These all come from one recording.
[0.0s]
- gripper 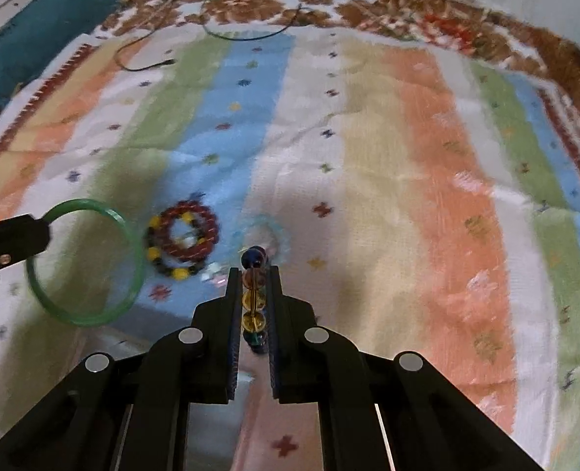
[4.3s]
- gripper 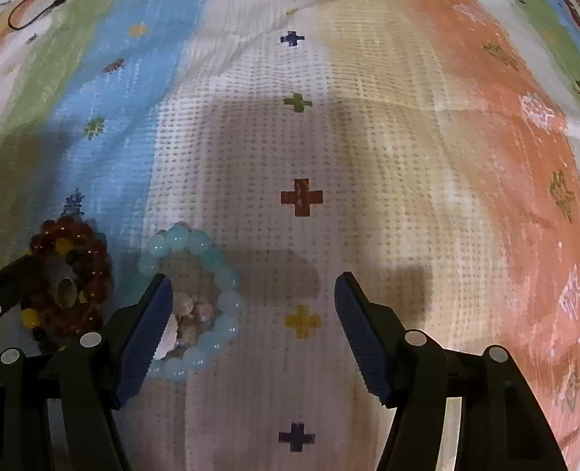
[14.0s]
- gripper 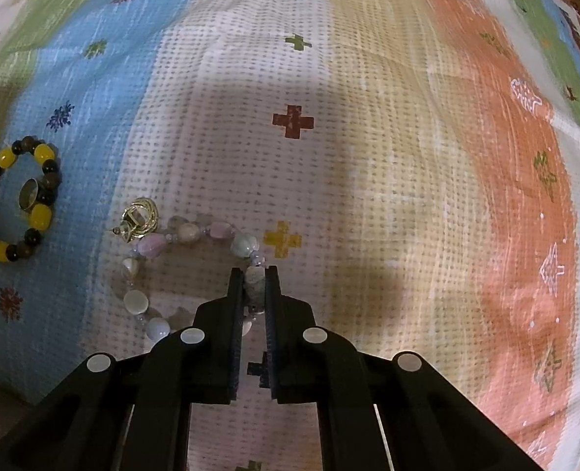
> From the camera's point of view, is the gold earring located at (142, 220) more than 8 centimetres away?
Yes
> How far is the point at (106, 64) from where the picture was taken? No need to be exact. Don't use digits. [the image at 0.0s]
Fifty centimetres
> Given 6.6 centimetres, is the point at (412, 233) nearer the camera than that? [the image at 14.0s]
No
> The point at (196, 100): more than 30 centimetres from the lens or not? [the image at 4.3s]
No
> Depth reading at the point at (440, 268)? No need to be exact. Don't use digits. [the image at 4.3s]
Fourteen centimetres
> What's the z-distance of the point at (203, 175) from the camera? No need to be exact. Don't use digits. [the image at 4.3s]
Fifteen centimetres
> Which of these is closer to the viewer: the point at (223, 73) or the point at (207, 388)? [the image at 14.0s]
The point at (207, 388)
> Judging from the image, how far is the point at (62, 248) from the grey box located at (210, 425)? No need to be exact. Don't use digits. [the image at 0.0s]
Twenty-six centimetres
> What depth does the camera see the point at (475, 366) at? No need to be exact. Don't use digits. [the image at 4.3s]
Seven centimetres
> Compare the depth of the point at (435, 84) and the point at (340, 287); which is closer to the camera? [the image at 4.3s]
The point at (340, 287)
